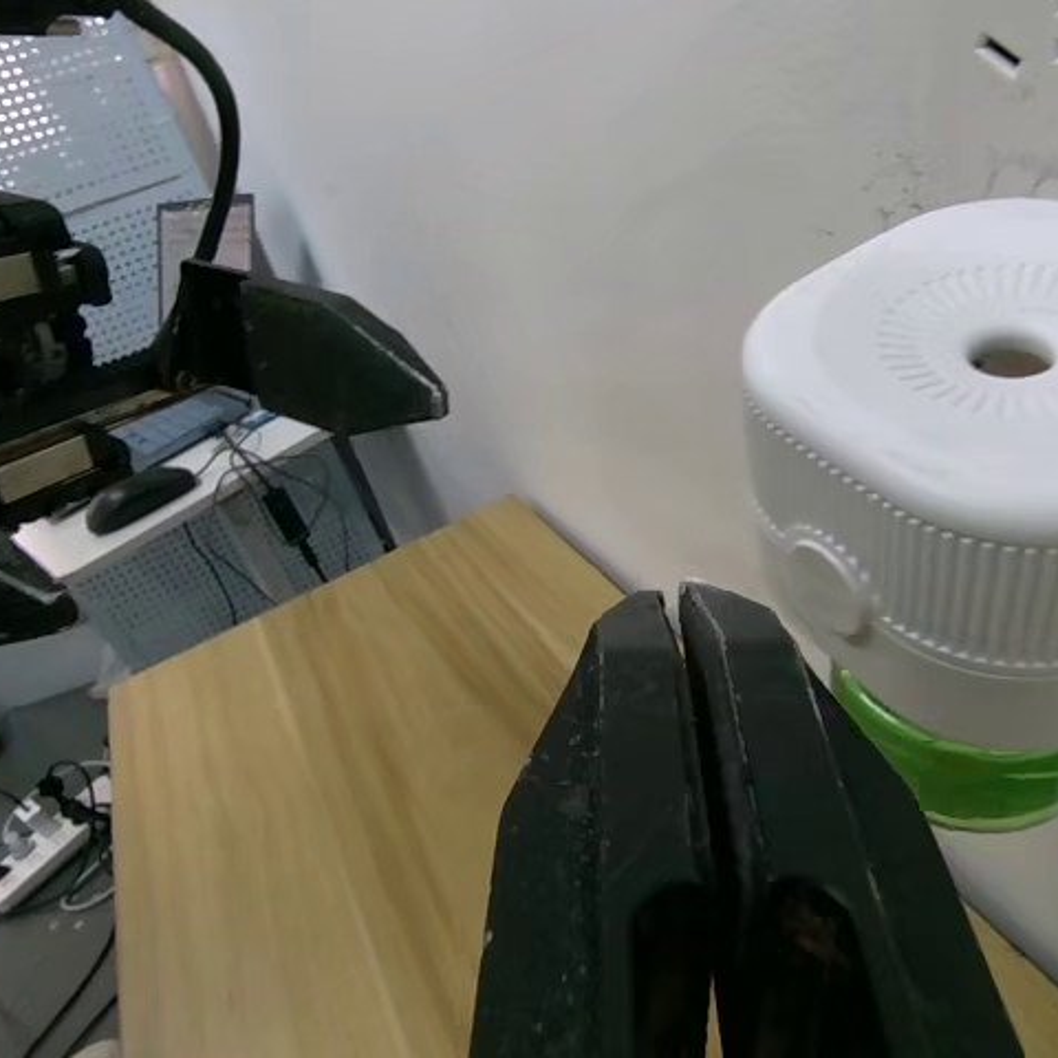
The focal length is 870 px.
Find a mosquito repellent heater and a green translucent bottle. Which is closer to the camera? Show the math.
Mosquito repellent heater: pixel (1021, 408), depth: about 9.1 cm
Green translucent bottle: pixel (986, 799), depth: about 12.5 cm
Depths: 9.1 < 12.5
Closer to the camera: mosquito repellent heater
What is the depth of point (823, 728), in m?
0.070
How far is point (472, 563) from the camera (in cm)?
56.3
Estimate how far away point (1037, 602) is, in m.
0.088
